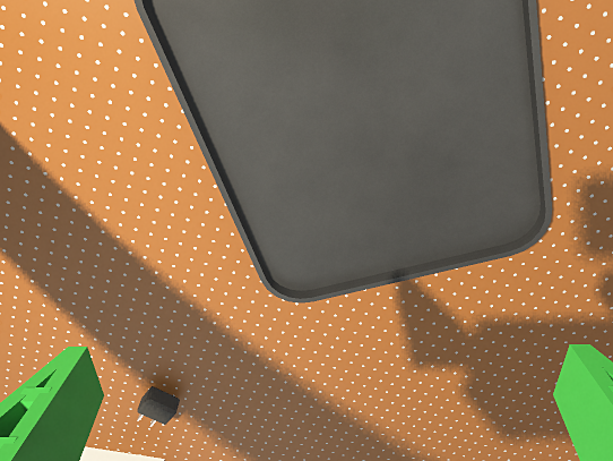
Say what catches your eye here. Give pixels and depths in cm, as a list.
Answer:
- plug (157, 406): 43.5 cm
- tray (359, 103): 30.3 cm

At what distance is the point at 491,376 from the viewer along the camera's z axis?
43.1cm

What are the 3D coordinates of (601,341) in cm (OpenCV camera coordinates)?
(23.9, 9.0, 40.6)

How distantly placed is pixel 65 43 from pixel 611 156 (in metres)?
0.343

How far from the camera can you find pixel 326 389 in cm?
44.4

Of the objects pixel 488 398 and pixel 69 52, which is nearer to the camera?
pixel 69 52

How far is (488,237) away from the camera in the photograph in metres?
0.352

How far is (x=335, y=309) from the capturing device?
39.5 centimetres

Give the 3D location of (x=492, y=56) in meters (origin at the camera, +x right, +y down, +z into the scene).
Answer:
(0.107, -0.100, 0.286)

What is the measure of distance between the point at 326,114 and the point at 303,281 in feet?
0.427

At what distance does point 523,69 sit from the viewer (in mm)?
289

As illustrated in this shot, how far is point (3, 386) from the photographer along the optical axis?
0.451 m

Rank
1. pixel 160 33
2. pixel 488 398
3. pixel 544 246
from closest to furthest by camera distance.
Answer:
pixel 160 33
pixel 544 246
pixel 488 398

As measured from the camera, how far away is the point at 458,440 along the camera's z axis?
477mm

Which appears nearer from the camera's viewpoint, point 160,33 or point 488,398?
point 160,33

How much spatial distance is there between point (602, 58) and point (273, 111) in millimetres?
195

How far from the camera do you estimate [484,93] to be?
29.7 centimetres

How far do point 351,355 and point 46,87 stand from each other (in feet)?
0.971
